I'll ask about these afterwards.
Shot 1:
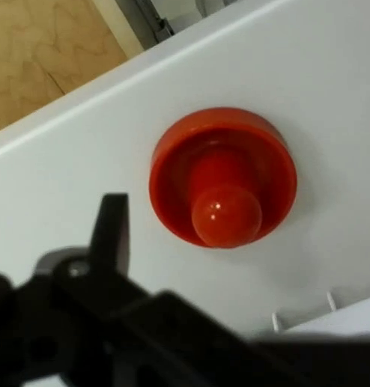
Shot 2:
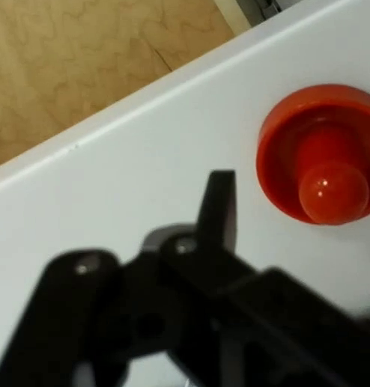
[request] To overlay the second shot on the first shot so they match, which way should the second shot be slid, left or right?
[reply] left
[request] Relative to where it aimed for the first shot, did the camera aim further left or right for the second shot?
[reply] left
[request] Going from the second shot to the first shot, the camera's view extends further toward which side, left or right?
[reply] right
